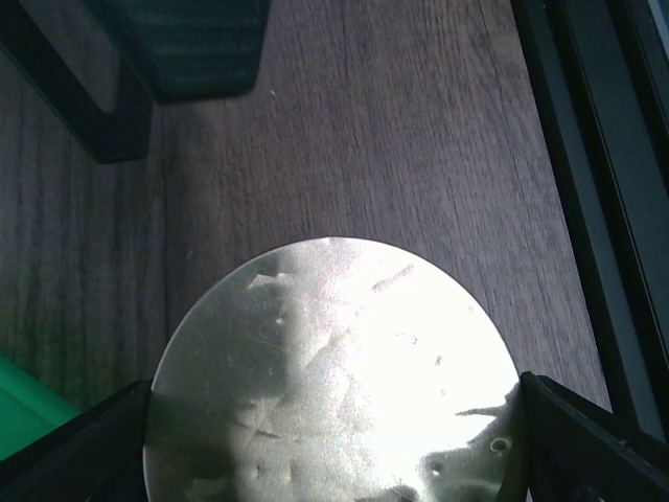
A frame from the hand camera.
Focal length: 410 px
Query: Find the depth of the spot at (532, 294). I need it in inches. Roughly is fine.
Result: 7 inches
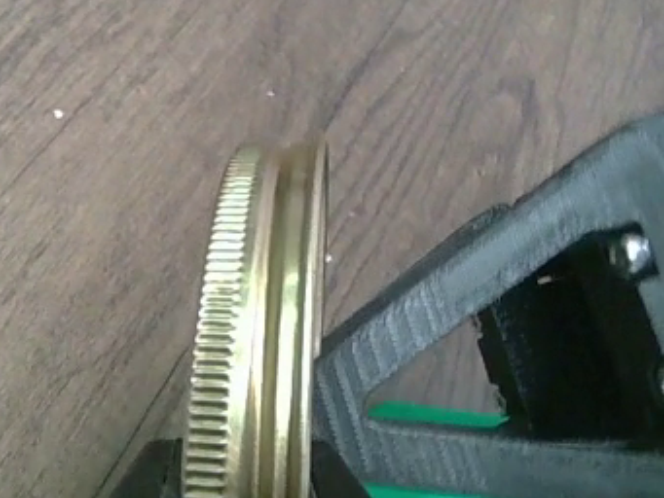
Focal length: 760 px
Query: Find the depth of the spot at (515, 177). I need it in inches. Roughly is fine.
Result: 17 inches
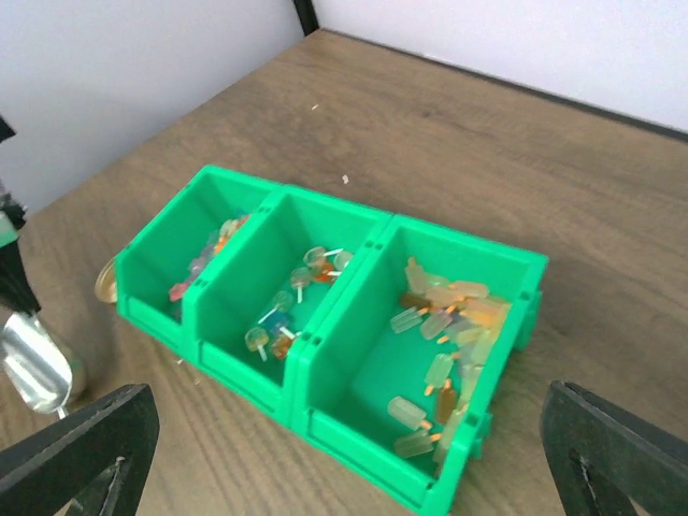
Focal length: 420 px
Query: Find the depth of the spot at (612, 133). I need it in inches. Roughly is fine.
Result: 17 inches
